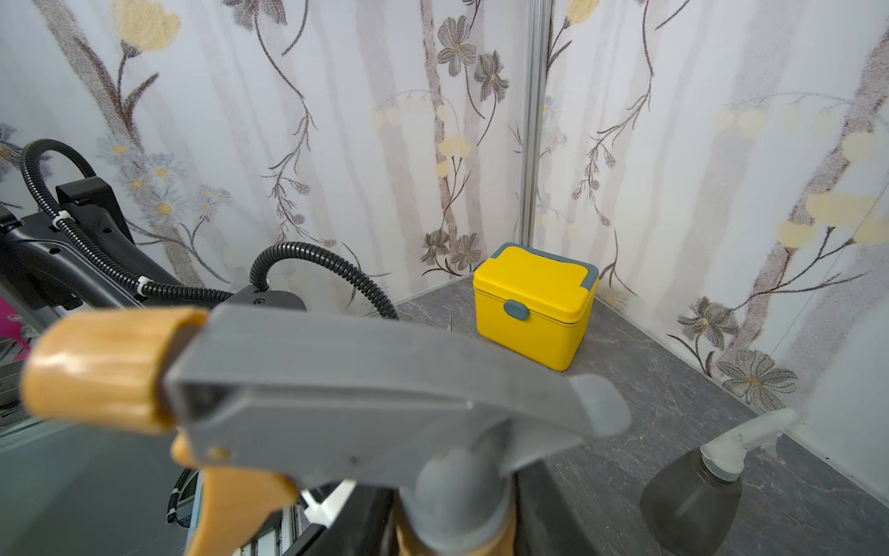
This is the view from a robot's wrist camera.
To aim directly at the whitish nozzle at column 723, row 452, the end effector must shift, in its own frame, down.
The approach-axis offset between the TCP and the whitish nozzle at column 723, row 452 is 14.6 centimeters.
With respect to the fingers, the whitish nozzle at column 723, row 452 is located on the right.
